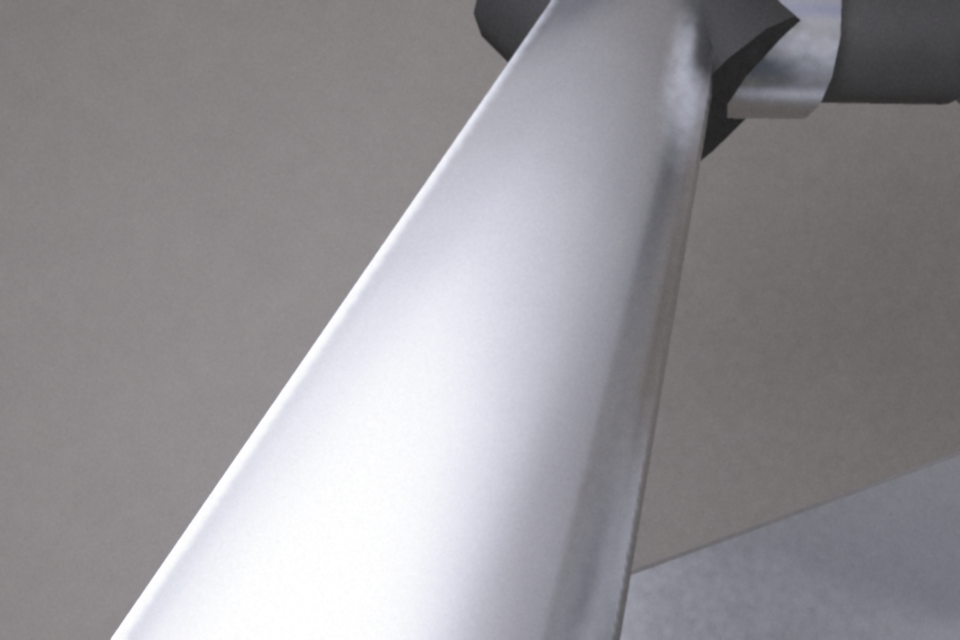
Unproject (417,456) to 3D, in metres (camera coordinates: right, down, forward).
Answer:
(-0.008, 0.018, 0.139)

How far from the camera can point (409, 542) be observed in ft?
0.415

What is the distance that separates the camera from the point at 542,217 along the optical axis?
20.0 cm

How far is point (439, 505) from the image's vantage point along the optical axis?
13.3 cm

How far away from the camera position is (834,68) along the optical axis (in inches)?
15.55

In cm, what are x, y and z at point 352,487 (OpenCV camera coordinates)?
(-1.6, 2.2, 13.3)

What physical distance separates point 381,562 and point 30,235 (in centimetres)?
116.8

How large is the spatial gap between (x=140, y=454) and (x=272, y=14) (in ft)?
1.856

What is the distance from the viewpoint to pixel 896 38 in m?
0.390

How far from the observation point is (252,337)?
1.132 m

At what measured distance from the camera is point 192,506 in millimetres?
1066

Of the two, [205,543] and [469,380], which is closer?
[205,543]

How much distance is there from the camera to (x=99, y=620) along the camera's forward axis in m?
1.026

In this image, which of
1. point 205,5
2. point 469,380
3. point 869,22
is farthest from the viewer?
point 205,5

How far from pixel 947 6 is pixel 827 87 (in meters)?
0.051

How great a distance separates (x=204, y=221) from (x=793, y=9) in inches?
35.78

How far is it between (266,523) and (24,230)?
1.160 m

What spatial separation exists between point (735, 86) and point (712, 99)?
15 mm

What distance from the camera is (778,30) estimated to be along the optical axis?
0.371 meters

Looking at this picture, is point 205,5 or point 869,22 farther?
point 205,5

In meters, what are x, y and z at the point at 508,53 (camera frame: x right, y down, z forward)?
(0.011, -0.107, 0.413)

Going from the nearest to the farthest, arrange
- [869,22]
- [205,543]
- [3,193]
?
[205,543] < [869,22] < [3,193]

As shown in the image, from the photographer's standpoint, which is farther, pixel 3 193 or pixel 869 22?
pixel 3 193
